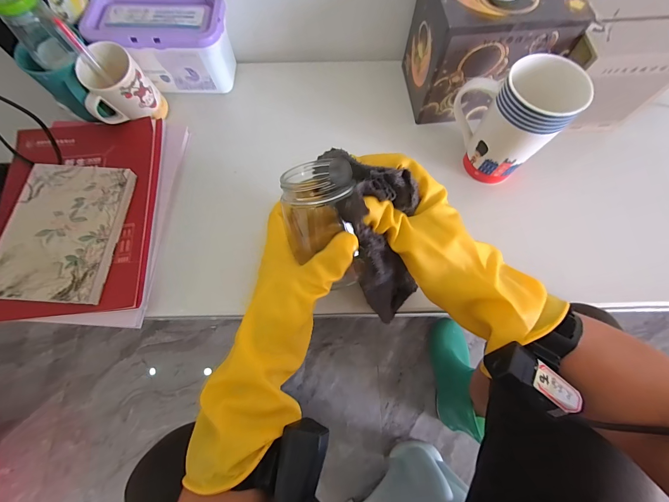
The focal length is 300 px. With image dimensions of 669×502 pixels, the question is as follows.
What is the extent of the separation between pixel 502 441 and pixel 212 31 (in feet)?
2.044

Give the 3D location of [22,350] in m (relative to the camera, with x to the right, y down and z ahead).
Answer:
(-0.801, 0.255, 0.766)

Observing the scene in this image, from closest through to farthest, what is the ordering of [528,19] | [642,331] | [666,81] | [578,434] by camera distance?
[578,434] → [528,19] → [666,81] → [642,331]

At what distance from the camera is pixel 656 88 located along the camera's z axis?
39.4 cm

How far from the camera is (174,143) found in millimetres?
445

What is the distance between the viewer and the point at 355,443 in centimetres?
67.6

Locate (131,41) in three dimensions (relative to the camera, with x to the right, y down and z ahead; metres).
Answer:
(-0.264, -0.273, 0.388)

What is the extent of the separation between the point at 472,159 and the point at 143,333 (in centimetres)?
83.0

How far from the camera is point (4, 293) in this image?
0.348 metres

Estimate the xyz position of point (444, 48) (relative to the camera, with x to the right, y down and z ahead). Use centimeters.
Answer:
(13.1, -24.3, 35.7)

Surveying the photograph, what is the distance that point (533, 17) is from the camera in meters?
0.339

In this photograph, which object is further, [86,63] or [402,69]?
[402,69]

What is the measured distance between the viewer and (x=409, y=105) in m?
0.488

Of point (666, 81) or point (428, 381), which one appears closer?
point (666, 81)

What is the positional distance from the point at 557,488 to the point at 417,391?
1.390 feet

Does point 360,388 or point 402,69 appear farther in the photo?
point 360,388

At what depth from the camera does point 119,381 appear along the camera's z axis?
0.729 metres

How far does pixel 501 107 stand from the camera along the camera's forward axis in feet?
1.100

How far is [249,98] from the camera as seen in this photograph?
49.2 centimetres

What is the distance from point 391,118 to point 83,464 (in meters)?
1.009

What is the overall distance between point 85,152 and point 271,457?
488mm

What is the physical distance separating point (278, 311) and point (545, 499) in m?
0.335

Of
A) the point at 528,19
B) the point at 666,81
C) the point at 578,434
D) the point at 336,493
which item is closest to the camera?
the point at 578,434
